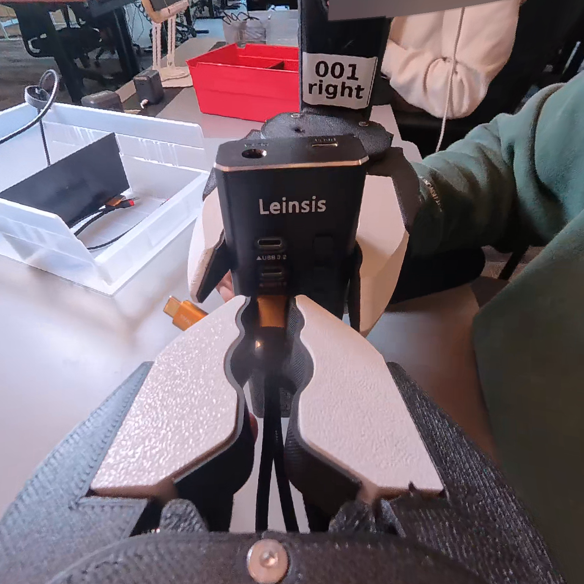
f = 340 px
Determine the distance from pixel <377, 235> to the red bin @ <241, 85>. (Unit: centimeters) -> Estimated: 76.3 cm.
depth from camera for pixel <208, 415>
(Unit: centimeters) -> Looks like 7.5 cm.
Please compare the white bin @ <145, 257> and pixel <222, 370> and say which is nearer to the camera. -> Closer: pixel <222, 370>
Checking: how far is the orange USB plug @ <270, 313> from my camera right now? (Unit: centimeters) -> About 14.0 cm from the camera.
